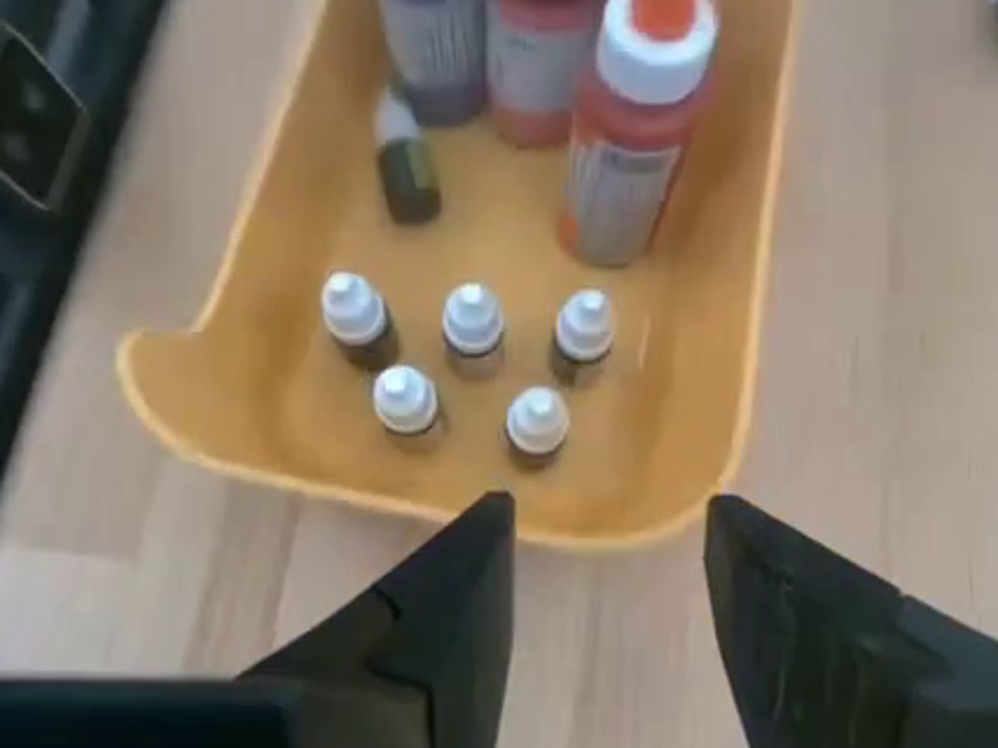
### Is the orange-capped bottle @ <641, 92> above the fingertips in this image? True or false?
True

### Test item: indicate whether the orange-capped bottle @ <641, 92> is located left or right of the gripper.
Right

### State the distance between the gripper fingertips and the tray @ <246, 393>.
Approximately 14.5 cm

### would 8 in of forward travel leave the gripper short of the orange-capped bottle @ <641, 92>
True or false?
False

